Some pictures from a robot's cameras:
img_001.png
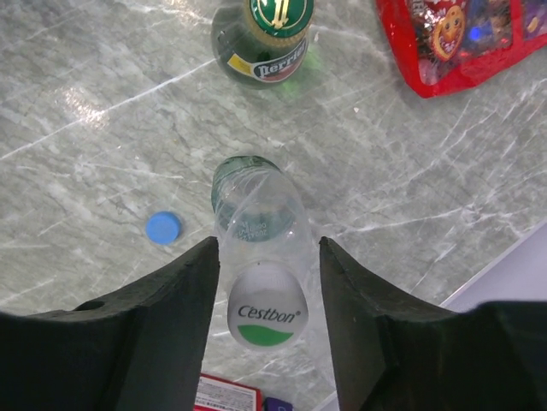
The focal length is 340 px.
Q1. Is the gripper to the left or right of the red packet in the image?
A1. Left

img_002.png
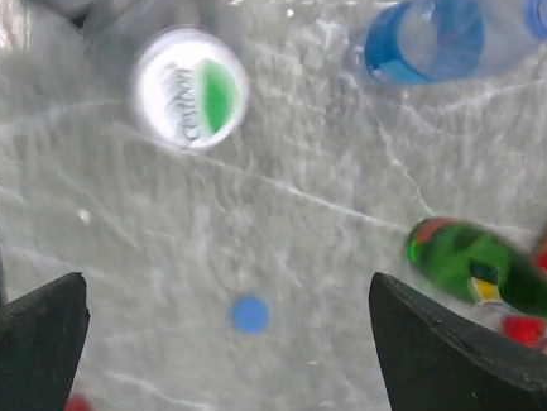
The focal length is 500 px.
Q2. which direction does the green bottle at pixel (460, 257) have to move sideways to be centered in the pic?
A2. Left

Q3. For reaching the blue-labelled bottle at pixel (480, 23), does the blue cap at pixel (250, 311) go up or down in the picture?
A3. Up

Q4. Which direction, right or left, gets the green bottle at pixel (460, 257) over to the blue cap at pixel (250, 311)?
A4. Left

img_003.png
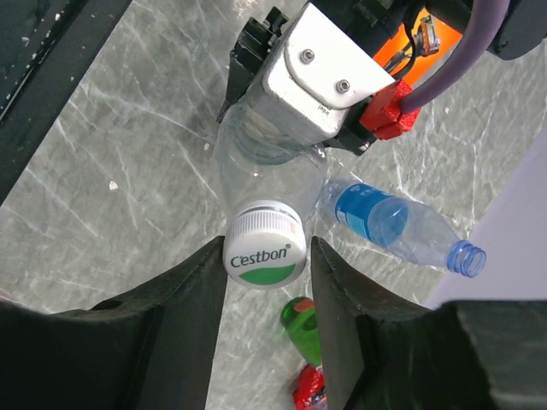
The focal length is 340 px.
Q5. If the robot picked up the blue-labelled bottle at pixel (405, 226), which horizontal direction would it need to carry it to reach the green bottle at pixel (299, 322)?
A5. Left

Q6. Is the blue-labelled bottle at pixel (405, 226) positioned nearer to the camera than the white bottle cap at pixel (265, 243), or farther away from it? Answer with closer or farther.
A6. Farther

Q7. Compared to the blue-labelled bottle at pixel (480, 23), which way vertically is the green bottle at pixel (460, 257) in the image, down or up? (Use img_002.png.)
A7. Down

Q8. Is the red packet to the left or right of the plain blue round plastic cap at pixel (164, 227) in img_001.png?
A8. Right

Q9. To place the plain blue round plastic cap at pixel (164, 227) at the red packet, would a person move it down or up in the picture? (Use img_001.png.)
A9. Up

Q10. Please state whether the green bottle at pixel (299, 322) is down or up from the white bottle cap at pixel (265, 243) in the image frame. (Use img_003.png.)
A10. Down

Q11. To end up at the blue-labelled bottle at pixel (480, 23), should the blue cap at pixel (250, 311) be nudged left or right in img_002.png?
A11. Right

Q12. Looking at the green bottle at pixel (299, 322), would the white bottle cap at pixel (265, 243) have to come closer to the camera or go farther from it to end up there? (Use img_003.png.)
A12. Farther

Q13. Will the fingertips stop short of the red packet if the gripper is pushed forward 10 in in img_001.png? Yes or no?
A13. No

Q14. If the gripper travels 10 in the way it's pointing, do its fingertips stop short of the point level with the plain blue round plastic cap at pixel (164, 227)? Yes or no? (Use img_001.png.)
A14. No

